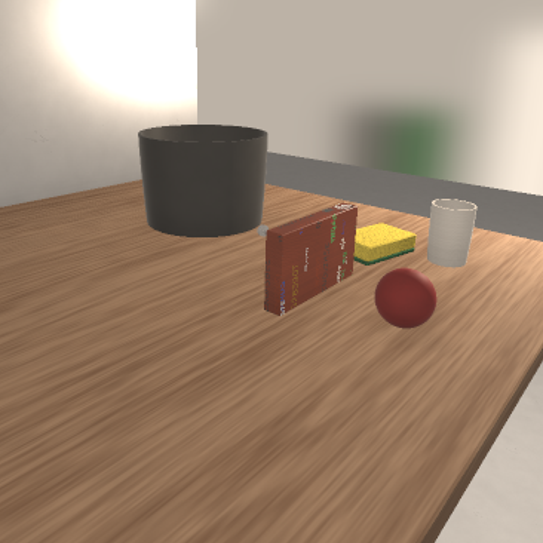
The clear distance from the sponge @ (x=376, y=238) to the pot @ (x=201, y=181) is 16.1 centimeters.
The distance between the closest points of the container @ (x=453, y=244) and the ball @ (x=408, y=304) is 17.2 centimeters.
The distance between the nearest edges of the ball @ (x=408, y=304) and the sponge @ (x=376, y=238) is 14.1 centimeters.
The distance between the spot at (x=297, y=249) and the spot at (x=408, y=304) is 13.7 centimeters.
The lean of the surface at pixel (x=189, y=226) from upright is 4°.
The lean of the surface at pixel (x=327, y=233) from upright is 0°.
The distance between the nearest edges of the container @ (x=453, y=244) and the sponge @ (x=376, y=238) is 2.3 centimeters.
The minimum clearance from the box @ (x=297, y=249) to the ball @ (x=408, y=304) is 8.1 centimeters.
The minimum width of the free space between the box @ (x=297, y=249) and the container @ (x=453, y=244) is 13.3 centimeters.
